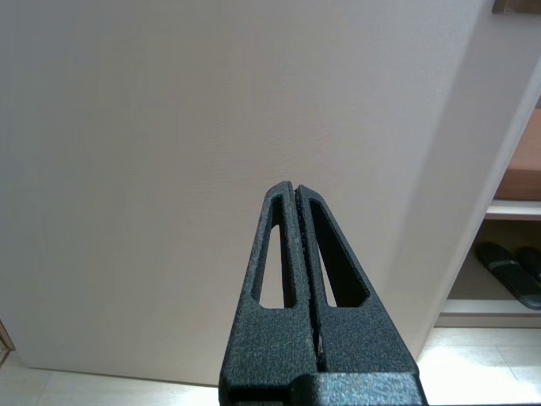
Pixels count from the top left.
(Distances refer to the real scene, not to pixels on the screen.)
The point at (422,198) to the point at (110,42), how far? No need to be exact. Approx. 505 mm
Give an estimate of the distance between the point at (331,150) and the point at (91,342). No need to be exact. Approx. 706 mm
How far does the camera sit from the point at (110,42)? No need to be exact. Approx. 488 mm
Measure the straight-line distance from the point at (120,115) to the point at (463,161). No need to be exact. Approx. 508 mm
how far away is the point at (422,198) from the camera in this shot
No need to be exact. Approx. 596 mm
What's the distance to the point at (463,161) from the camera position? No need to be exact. Approx. 558 mm
